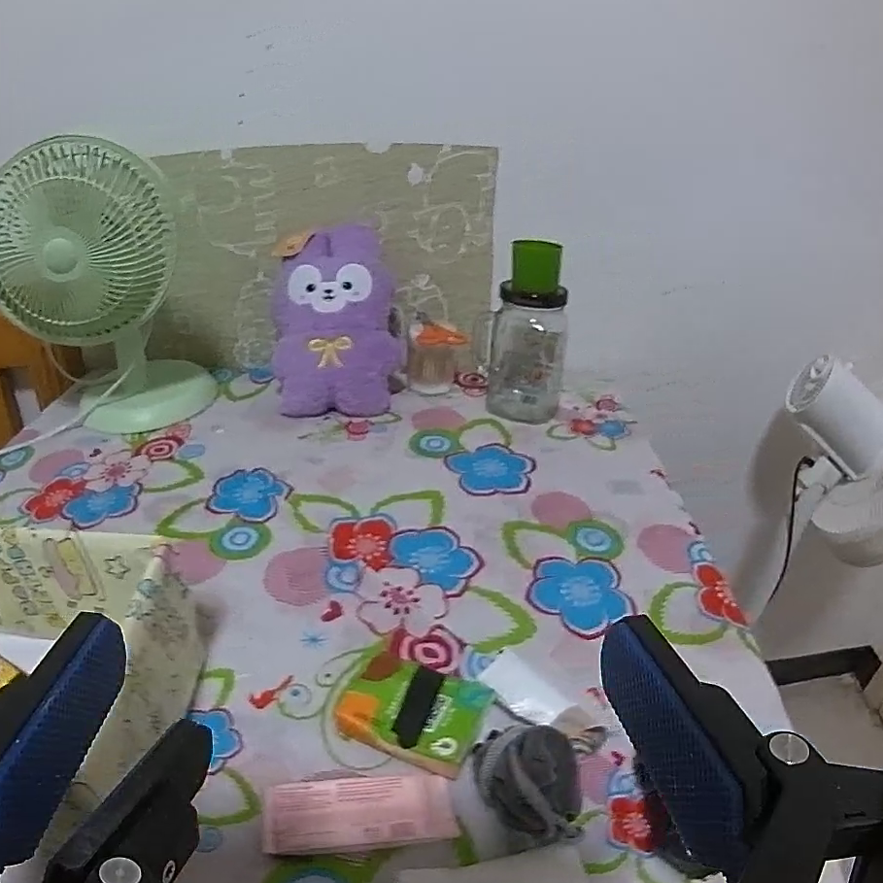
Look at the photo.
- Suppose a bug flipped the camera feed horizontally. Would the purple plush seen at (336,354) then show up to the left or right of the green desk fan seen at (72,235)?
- Left.
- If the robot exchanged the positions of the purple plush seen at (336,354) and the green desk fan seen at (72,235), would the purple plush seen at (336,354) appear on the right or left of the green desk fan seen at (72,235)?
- Left.
